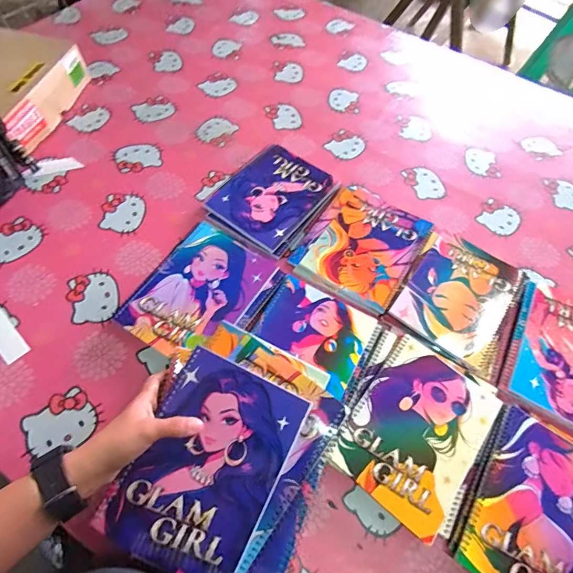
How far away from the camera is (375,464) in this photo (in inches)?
16.78

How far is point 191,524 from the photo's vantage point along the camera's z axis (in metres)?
0.353

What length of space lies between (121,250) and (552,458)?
2.163 ft

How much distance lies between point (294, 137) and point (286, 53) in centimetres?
29.9

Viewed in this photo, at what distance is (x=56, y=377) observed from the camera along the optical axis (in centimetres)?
46.6

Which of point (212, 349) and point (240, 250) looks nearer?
point (212, 349)

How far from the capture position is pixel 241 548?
0.350 metres

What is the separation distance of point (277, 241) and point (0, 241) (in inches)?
16.96

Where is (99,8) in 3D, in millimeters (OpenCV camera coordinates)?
(-475, -705, 909)

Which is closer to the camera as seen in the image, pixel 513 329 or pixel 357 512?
pixel 357 512

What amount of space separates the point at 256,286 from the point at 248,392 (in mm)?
178

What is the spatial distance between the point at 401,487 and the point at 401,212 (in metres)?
0.419

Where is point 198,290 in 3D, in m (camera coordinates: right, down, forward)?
(-0.129, 0.006, 0.523)

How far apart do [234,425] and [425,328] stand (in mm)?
303

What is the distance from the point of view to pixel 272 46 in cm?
87.9

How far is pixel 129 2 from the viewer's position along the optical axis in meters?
0.928

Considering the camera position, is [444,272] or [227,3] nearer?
[444,272]

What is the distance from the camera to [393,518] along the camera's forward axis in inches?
16.38

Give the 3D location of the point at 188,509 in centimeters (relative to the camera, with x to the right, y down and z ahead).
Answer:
(-9.8, 22.3, 35.8)

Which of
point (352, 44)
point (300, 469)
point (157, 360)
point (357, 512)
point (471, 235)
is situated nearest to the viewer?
point (300, 469)

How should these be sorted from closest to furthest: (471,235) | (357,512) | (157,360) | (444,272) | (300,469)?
(300,469), (357,512), (157,360), (444,272), (471,235)

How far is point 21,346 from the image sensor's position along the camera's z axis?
0.482m

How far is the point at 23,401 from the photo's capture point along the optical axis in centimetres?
45.0
